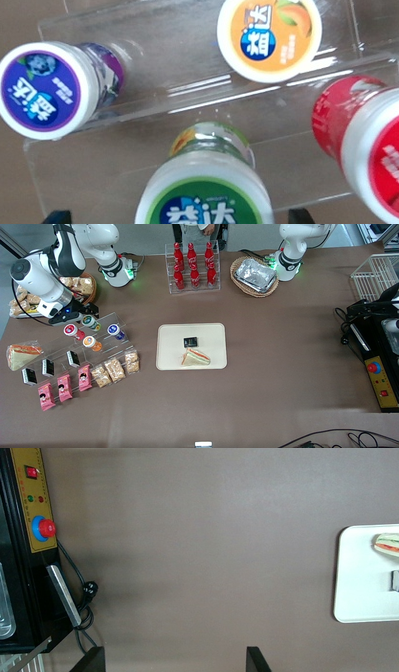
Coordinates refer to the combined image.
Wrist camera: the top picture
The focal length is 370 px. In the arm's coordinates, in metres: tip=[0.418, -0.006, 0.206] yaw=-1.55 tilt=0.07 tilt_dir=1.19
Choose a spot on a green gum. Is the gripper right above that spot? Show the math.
Green gum: pixel (204, 222)
Going straight down, the gripper lands at: (184, 213)
Error right in the image ≈ 0.009 m
Error up in the image ≈ 0.004 m
Image right, in the arm's axes = (cos(yaw), sin(yaw)) = (cos(-1.55), sin(-1.55)) = (0.021, -1.000)
Image up, in the arm's axes = (-sin(yaw), cos(yaw)) = (1.000, 0.021)
Move = error right * image right + error up * image up = 0.009 * (0.021, -1.000) + 0.004 * (1.000, 0.021) = (0.004, -0.009) m
Target = tip + move = (0.418, -0.006) + (0.004, -0.009) = (0.422, -0.015) m
Length of the move = sqrt(0.004^2 + (-0.009)^2) = 0.010 m
Lined up (within 0.02 m)? 0.010 < 0.02, so yes
